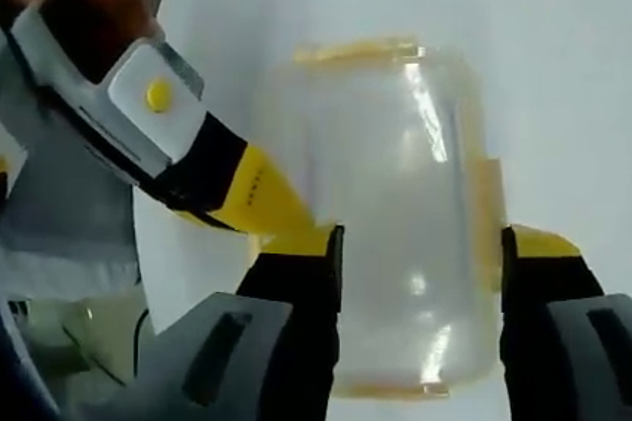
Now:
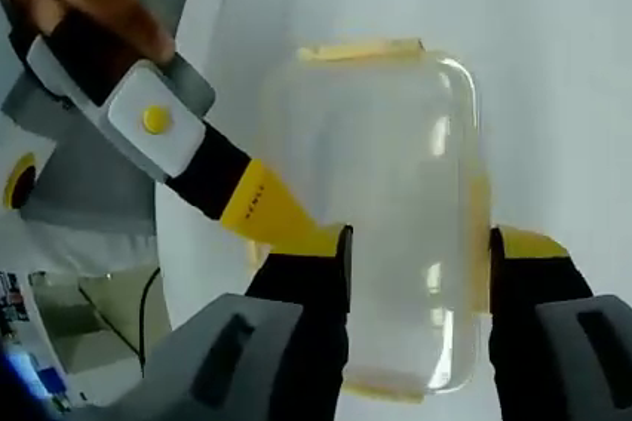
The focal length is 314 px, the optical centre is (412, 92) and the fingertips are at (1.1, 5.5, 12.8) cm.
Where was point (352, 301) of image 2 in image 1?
[342, 301]
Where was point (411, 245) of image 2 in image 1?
[407, 244]
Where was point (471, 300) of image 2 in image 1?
[477, 298]
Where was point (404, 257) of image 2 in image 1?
[399, 257]
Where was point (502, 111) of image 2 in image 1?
[491, 108]
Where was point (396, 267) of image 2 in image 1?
[391, 268]
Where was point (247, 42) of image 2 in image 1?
[222, 53]
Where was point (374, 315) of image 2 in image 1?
[363, 316]
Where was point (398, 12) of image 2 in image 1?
[371, 16]
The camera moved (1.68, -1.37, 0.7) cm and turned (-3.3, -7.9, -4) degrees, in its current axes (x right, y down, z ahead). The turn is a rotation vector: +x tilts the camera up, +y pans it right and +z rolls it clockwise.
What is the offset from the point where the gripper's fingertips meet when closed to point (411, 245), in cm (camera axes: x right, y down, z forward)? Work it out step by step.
Same point in image 1: (407, 244)
Lens distortion: large, but it mostly cancels out here
Corrected for the turn = (407, 244) rotated by (3.3, 7.9, 4) degrees = (440, 224)
Disparity in x = 440 - 411 = 29 px
Pixels from centre = 440 - 412 = 28 px
Depth = (focal length × move right - pixels from centre × move ahead) / disparity = (314 × 1.68 - 28 × 0.7) / 29 = (527.52 - 19.6) / 29 = 507.92 / 29 = 17.5 cm
Right of the camera ≈ 0.0 cm
Down from the camera ≈ 9.3 cm
Offset = (right, down, depth) - fingertips = (0.0, 9.3, 17.5) - (1.1, 5.5, 12.8) = (-1.1, 3.8, 4.7) cm
Is that point where the fingertips would close? no
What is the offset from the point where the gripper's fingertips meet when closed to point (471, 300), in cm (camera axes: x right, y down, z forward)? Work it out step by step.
Same point in image 1: (477, 298)
Lens distortion: too large to triangulate
Depth ≈ 17.4 cm
Right of the camera ≈ 3.9 cm
Down from the camera ≈ 14.0 cm
Offset = (right, down, depth) - fingertips = (3.9, 14.0, 17.4) - (1.1, 5.5, 12.8) = (2.8, 8.5, 4.6) cm
Is that point where the fingertips would close? no
